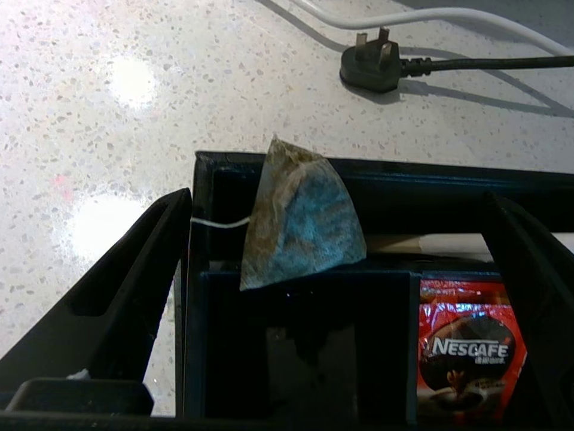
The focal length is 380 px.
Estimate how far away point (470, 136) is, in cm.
27.4
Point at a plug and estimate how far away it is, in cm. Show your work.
Pixel: (369, 70)
Edges: (341, 59), (400, 59)
Size in the image = 400 - 341 = 59 px
Real size: about 3.9 cm
Distance = focal length * real size / size in the image = 380 * 3.9 / 59 = 25.1 cm
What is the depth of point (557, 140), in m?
0.285
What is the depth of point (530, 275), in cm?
9.2
